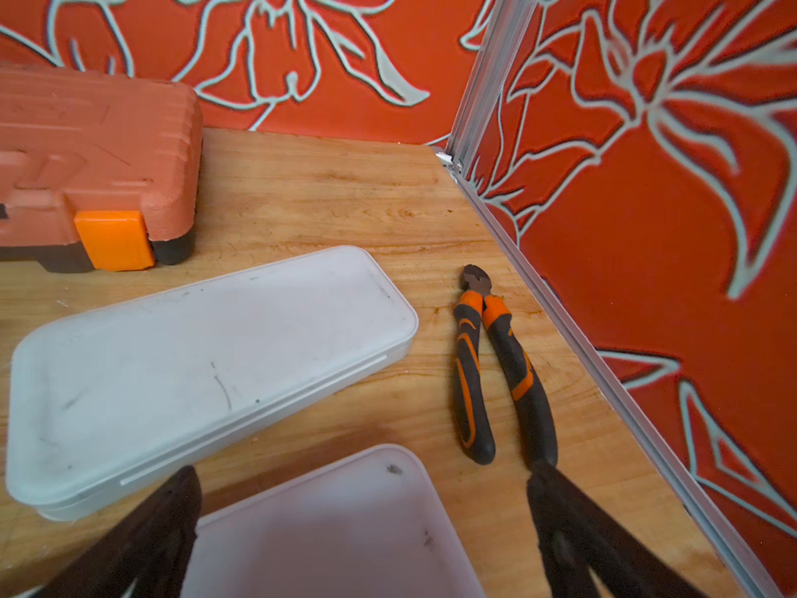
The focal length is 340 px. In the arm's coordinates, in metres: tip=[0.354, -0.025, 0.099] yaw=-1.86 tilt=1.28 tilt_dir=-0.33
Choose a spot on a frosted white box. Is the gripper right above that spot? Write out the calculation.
Frosted white box: pixel (338, 528)
Going straight down, the gripper lands at: (346, 539)
Gap right in the image ≈ -0.004 m
Gap up in the image ≈ 0.003 m
Image right, in the arm's axes = (cos(yaw), sin(yaw)) = (cos(-1.86), sin(-1.86)) = (-0.285, -0.958)
Image up, in the arm's axes = (-sin(yaw), cos(yaw)) = (0.958, -0.285)
Move = gap right × image right + gap up × image up = -0.004 × (-0.285, -0.958) + 0.003 × (0.958, -0.285) = (0.004, 0.003) m
New position = tip + move = (0.354, -0.025) + (0.004, 0.003) = (0.358, -0.022) m
Distance to move = √(0.004² + 0.003²) = 0.005 m
Lined up (within 0.02 m)? 0.005 < 0.02, so yes
